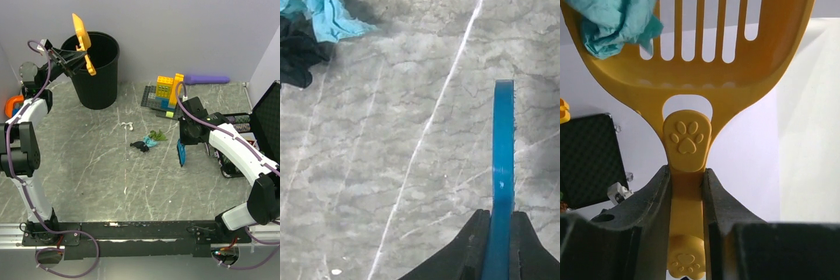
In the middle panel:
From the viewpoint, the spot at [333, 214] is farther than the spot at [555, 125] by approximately 65 mm.
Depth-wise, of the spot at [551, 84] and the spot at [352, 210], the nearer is the spot at [551, 84].
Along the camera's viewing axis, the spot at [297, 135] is 308 mm out.
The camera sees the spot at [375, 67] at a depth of 278 mm.
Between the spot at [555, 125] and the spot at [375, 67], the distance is 123 mm.
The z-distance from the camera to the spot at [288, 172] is 318 mm.
